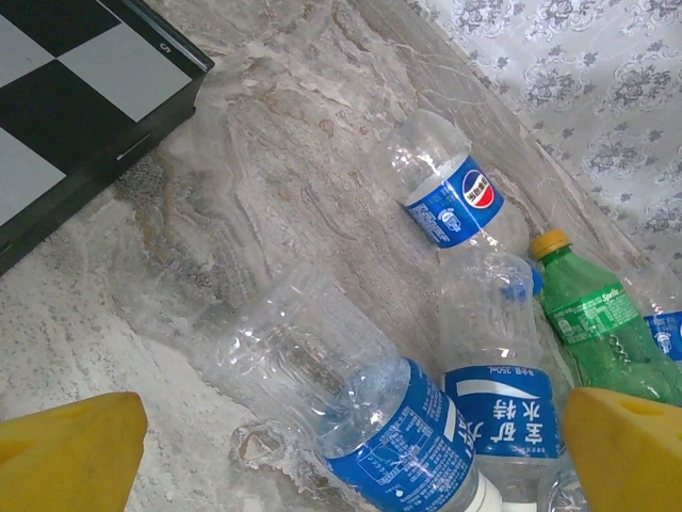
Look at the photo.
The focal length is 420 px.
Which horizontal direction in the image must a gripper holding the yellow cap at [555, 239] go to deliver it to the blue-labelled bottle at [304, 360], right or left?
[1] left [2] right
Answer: 1
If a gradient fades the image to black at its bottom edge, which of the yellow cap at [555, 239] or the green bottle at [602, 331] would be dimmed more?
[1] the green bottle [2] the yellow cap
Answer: 1
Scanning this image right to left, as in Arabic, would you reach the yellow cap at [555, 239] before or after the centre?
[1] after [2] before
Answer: 2
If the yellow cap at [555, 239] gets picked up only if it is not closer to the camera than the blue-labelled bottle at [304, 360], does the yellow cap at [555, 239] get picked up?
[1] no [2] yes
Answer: 2
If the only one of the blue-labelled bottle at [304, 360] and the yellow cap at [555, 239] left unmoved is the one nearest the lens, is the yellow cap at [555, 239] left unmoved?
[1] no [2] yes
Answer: 1
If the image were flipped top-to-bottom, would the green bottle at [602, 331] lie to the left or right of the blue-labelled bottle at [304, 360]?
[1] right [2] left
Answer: 1
